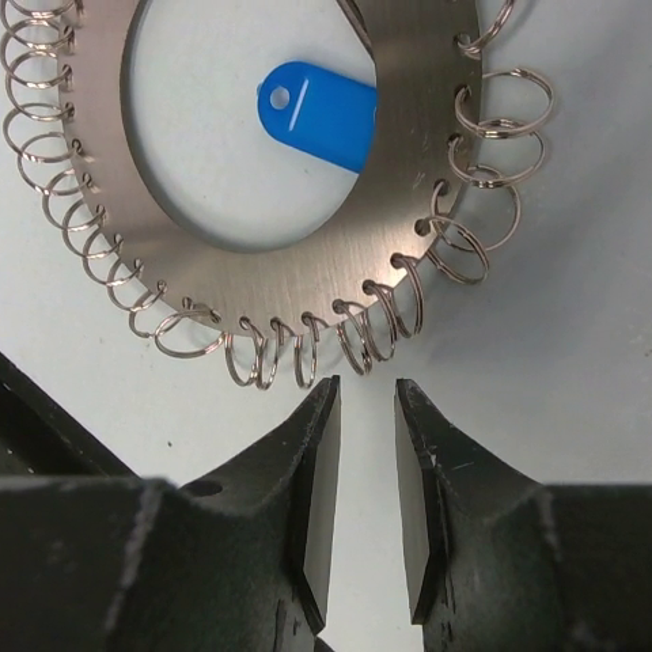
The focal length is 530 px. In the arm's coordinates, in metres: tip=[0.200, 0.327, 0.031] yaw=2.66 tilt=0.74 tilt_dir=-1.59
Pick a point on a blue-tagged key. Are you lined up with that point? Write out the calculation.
Blue-tagged key: pixel (318, 112)
Spot straight below the gripper: (389, 370)
Offset right in the picture ≈ -0.019 m
Offset up in the picture ≈ 0.076 m
Picture right, in the arm's axes = (cos(yaw), sin(yaw)) = (cos(2.66), sin(2.66)) = (-0.886, 0.463)
Picture up, in the arm's axes = (-sin(yaw), cos(yaw)) = (-0.463, -0.886)
Move = offset right · picture right + offset up · picture up = -0.019 · (-0.886, 0.463) + 0.076 · (-0.463, -0.886) = (-0.018, -0.076) m
Target = tip + move = (0.200, 0.327) + (-0.018, -0.076) = (0.182, 0.251) m
Distance to move = √((-0.018)² + (-0.076)²) = 0.078 m
Lined up (within 0.02 m)? 0.078 ≥ 0.02, so no
